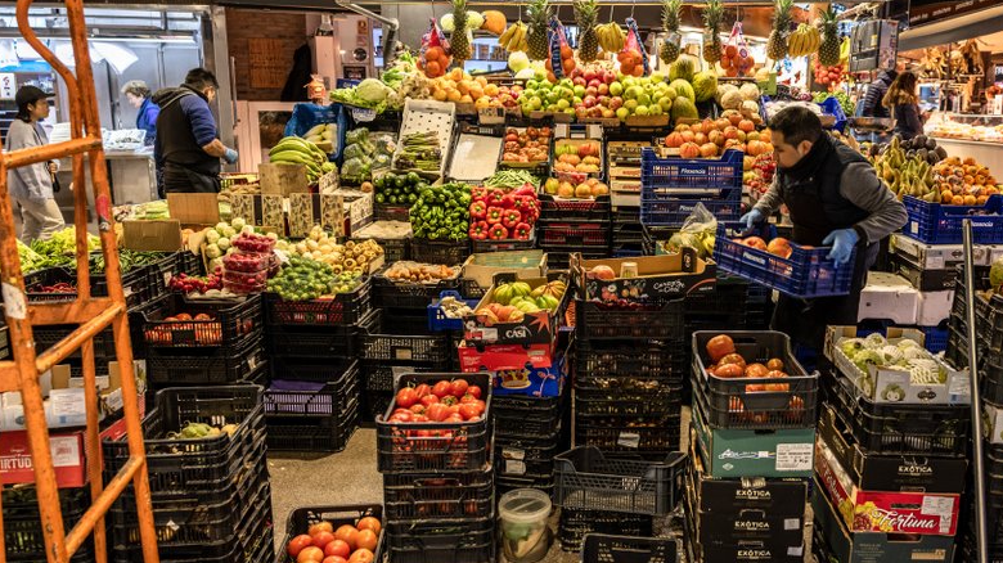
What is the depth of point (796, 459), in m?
3.045
